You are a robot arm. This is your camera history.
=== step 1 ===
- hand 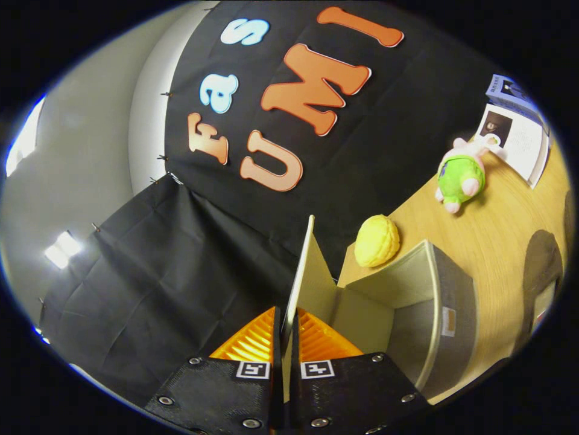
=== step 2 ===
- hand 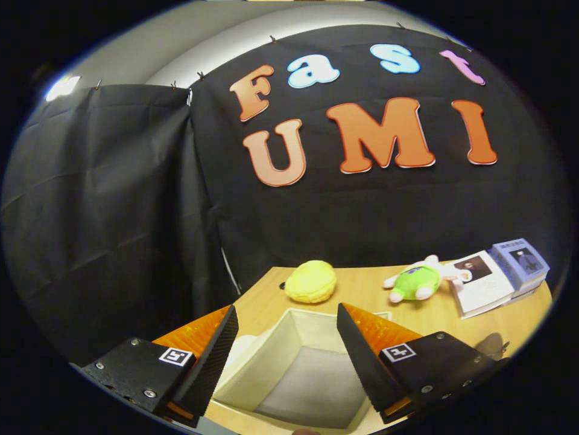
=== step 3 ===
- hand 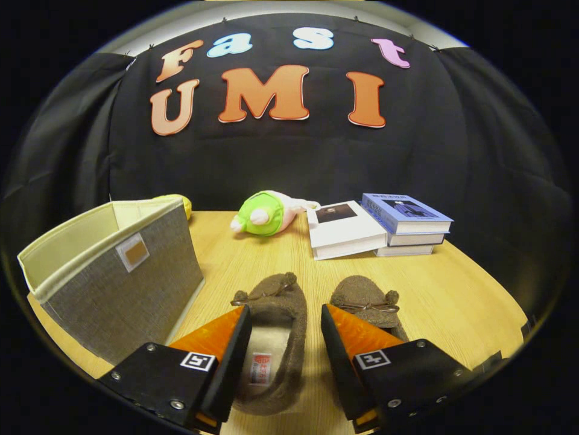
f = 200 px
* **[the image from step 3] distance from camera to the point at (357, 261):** 38.5 cm
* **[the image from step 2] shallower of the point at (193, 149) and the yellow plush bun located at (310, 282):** The yellow plush bun located at (310, 282)
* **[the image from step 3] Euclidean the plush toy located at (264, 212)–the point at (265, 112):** 49.7 cm
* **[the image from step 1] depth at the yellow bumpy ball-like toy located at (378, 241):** 48.9 cm
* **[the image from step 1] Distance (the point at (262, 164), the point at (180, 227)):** 61.0 cm
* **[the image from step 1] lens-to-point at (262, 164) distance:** 85.9 cm
